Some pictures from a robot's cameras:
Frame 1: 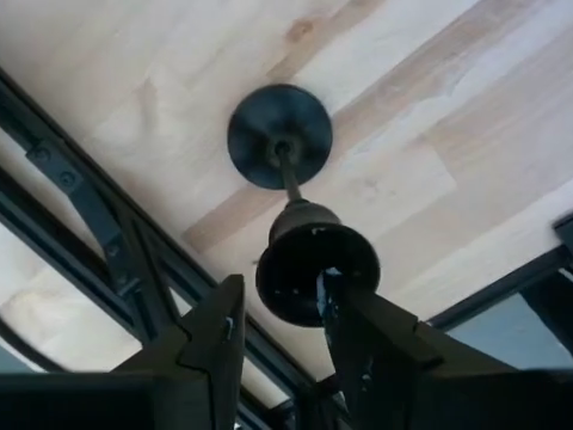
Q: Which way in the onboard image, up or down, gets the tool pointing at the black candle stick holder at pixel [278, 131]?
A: up
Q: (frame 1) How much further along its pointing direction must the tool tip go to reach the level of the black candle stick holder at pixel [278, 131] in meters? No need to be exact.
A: 0.16 meters
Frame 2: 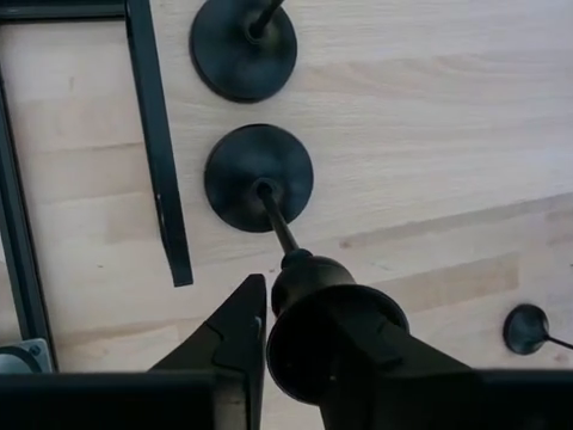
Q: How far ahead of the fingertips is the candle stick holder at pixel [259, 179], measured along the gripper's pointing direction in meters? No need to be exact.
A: 0.13 meters
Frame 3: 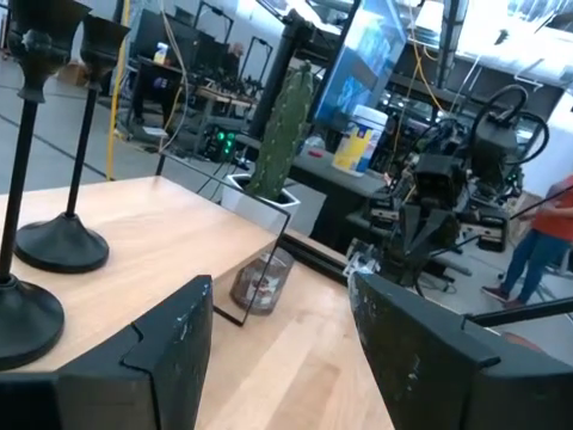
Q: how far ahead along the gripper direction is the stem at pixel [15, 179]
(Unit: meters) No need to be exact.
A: 0.08 meters
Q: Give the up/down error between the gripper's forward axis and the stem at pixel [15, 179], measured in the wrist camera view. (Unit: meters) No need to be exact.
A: up by 0.01 meters
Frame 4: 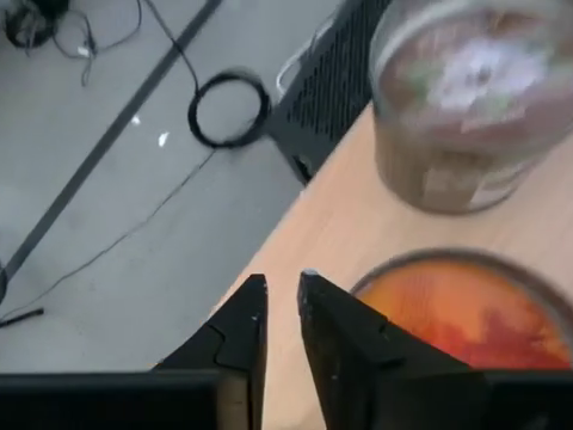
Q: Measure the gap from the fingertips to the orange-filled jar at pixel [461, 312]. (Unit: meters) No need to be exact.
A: 0.12 meters
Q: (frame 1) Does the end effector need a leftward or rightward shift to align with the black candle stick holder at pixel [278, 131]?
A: right
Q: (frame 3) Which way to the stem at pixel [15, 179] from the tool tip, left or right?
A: left
